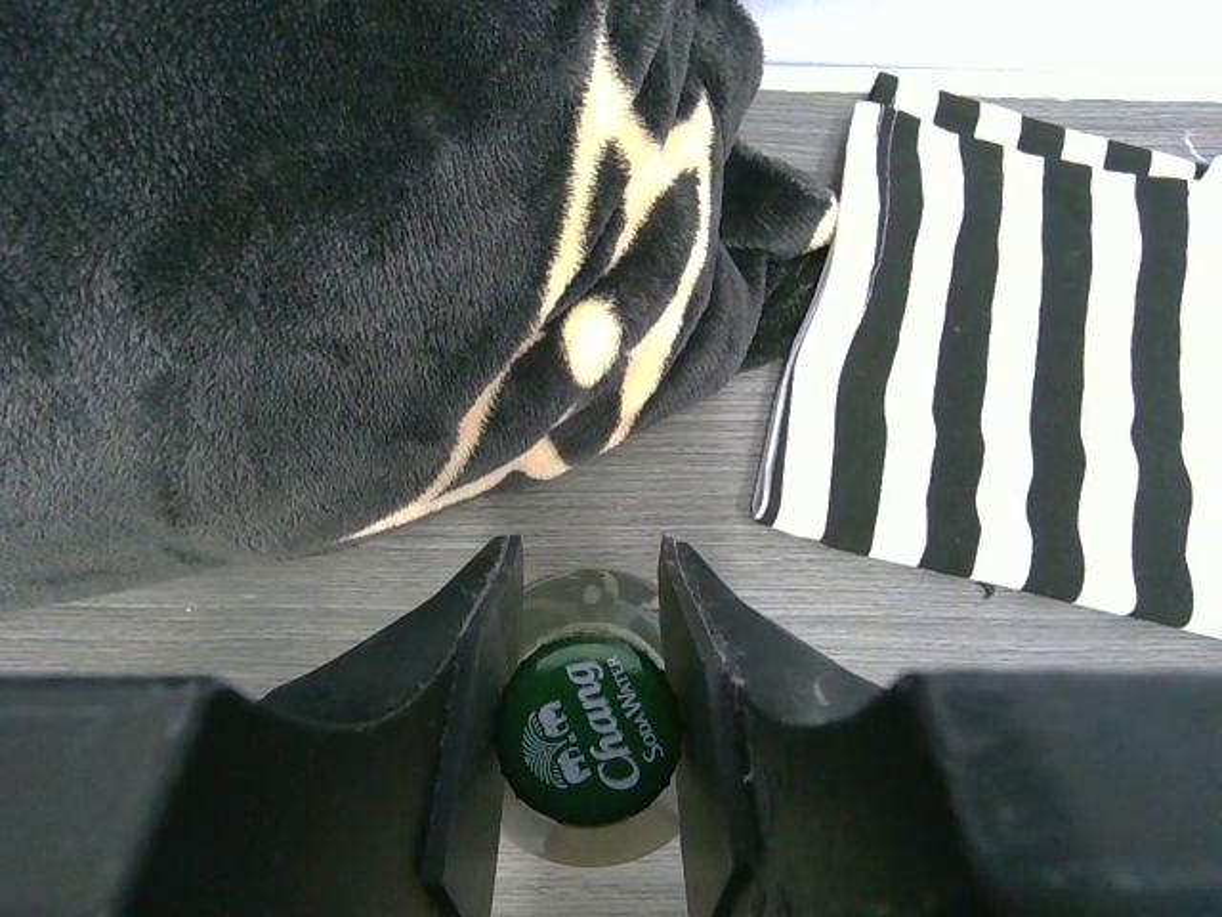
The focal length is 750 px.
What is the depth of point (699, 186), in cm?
21.4
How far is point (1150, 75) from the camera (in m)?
0.333
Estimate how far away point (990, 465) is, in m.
0.281
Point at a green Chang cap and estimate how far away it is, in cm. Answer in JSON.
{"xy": [587, 721], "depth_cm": 10.8}
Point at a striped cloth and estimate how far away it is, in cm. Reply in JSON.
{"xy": [995, 415], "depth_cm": 28.7}
